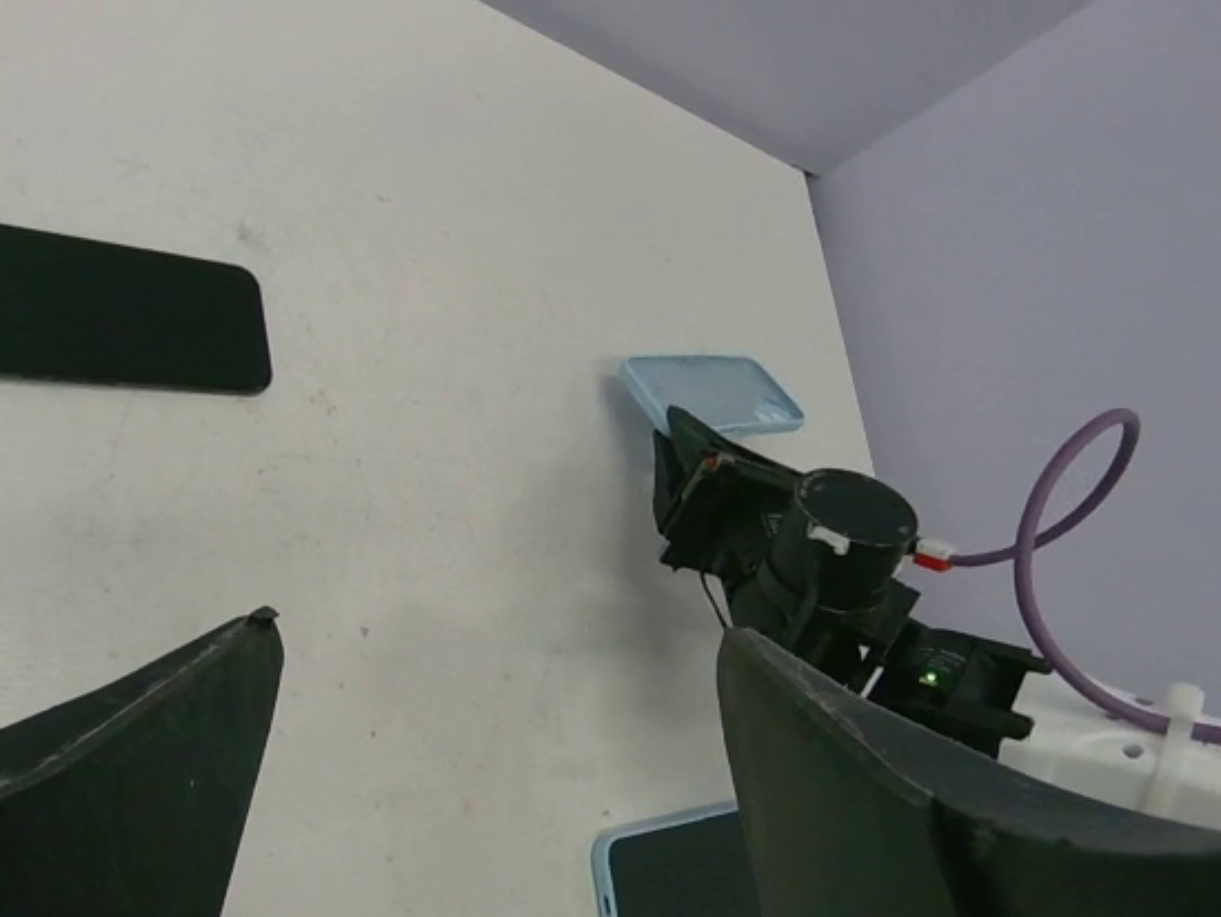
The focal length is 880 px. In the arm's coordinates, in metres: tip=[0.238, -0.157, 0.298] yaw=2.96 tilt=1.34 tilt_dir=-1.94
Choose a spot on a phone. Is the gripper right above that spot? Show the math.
Phone: pixel (32, 305)
Going straight down, the gripper lands at: (77, 783)
Offset right in the picture ≈ -0.062 m
Offset up in the picture ≈ 0.203 m
Picture right, in the arm's axes = (cos(yaw), sin(yaw)) = (cos(2.96), sin(2.96)) = (-0.984, 0.181)
Picture up, in the arm's axes = (-sin(yaw), cos(yaw)) = (-0.181, -0.984)
Move = offset right × picture right + offset up × picture up = -0.062 × (-0.984, 0.181) + 0.203 × (-0.181, -0.984) = (0.024, -0.211) m
Goal = tip + move = (0.238, -0.157) + (0.024, -0.211) = (0.262, -0.368) m
Distance to move = √(0.024² + (-0.211)²) = 0.212 m
Lined up (within 0.02 m)? 0.212 ≥ 0.02, so no
